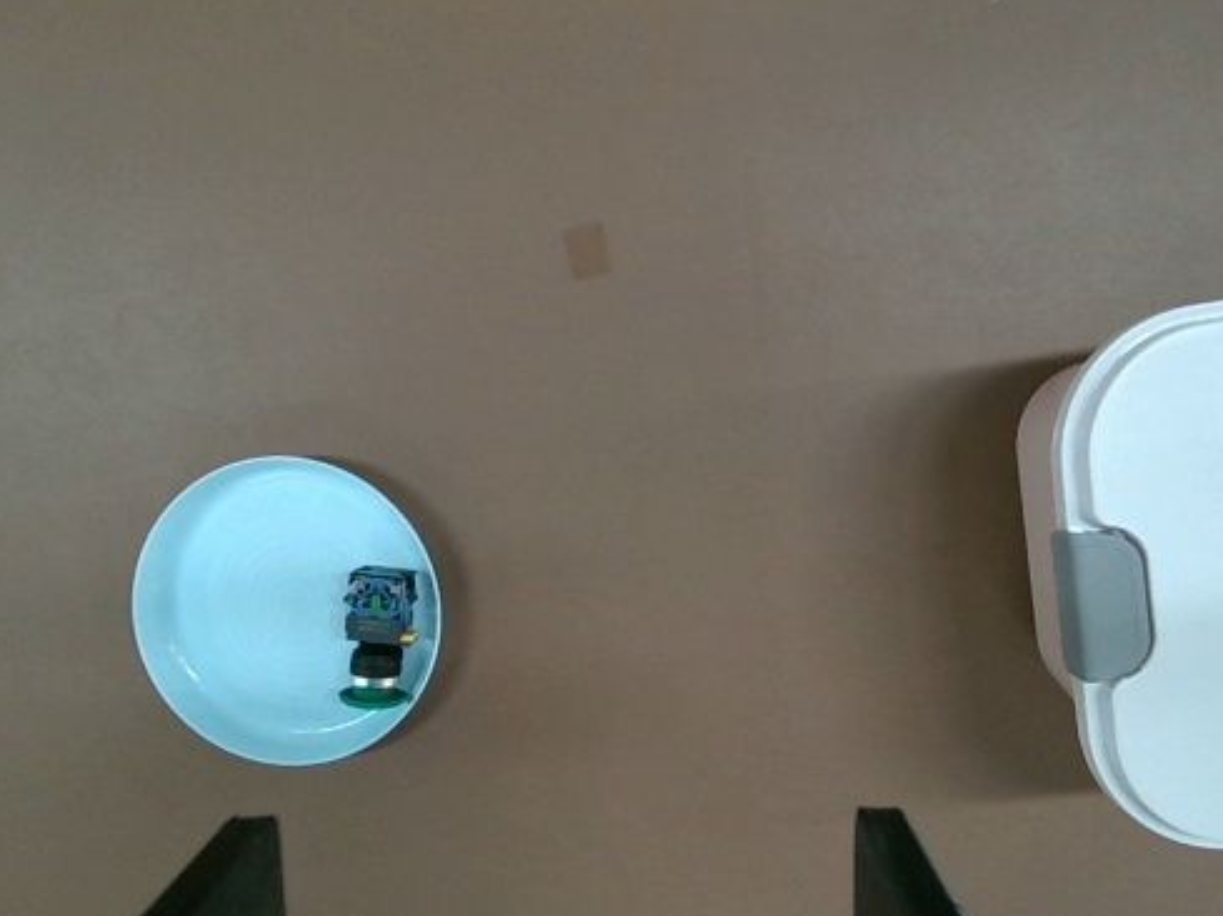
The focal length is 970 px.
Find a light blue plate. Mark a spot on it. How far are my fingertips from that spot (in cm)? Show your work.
Where the fingertips would meet: at (574, 830), depth ~ 16.4 cm
Light blue plate: at (246, 564), depth ~ 58.3 cm
Forward = object depth - fingertip depth = 58.3 - 16.4 = 41.9 cm
Right of the fingertips ~ -22.5 cm
Down from the fingertips ~ -0.2 cm
Total distance = sqrt(forward**2 + right**2 + down**2) = sqrt(41.9**2 + (-22.5)**2 + (-0.2)**2) = 47.6 cm
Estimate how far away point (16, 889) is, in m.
0.612
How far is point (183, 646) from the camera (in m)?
0.588
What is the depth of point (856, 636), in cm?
56.6
